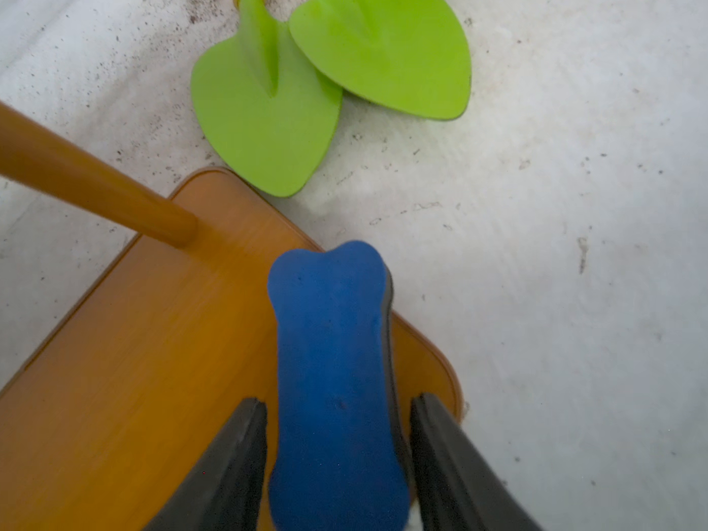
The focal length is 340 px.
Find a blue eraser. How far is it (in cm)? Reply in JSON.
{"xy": [339, 485], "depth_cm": 7.9}
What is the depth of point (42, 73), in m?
0.207
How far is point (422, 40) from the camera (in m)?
0.147
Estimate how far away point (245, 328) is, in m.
0.125
